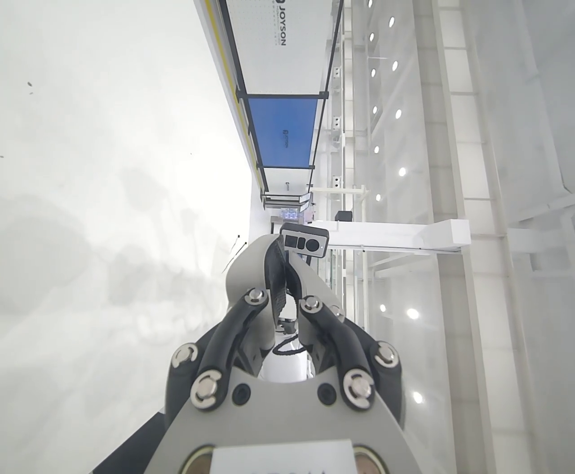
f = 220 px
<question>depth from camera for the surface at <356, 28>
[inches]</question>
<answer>Approximately 194.8 in.</answer>
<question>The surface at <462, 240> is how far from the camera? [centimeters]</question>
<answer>Estimated at 252.8 cm.</answer>
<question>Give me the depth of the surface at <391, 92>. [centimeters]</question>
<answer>Looks like 431.6 cm.</answer>
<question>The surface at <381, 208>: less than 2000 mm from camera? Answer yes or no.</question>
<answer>no</answer>
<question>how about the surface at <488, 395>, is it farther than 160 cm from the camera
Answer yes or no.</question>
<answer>yes</answer>
